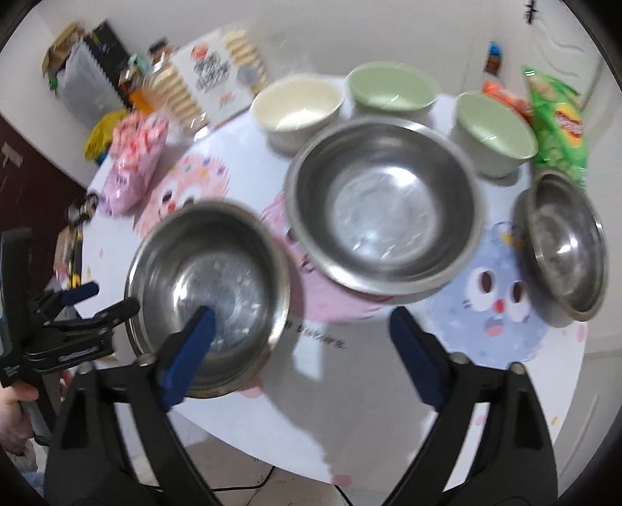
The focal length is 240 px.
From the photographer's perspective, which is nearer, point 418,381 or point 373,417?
point 418,381

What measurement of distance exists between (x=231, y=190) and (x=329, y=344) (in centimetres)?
20.9

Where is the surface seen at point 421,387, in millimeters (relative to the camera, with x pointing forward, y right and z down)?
(70, 45, 53)

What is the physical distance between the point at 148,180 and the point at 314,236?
286mm

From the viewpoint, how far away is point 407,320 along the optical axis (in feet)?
0.29

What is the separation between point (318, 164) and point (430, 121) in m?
0.19

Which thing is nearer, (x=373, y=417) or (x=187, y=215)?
(x=373, y=417)

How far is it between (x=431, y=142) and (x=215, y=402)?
13.58 inches

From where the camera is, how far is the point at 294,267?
23.1 cm

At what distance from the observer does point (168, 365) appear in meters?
0.07

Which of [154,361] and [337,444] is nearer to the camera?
[154,361]

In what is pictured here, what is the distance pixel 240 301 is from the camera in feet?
0.74

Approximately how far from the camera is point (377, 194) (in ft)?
0.79

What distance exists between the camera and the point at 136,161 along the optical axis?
0.27 m

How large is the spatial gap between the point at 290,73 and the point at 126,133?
1.327ft

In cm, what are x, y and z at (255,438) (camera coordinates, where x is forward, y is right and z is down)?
(17.4, -4.4, 18.8)

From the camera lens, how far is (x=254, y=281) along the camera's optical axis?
0.748ft

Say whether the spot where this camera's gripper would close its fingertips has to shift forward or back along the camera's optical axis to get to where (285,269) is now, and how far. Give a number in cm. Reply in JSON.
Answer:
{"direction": "forward", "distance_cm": 4.6}

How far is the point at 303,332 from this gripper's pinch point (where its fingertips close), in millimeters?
88

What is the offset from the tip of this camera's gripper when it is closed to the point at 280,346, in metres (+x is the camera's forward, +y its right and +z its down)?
(0.076, -0.020, 0.057)

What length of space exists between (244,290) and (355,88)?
0.28 metres

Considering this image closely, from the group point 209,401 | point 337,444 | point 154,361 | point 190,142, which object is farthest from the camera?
point 190,142

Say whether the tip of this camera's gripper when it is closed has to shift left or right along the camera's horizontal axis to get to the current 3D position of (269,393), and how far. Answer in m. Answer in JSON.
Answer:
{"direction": "left", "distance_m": 0.030}

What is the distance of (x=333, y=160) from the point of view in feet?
0.78

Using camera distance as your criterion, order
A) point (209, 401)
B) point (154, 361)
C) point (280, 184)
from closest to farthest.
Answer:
point (154, 361)
point (209, 401)
point (280, 184)

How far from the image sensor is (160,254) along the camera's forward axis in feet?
0.75

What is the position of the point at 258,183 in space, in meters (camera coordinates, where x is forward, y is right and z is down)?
(0.278, -0.051, -0.073)
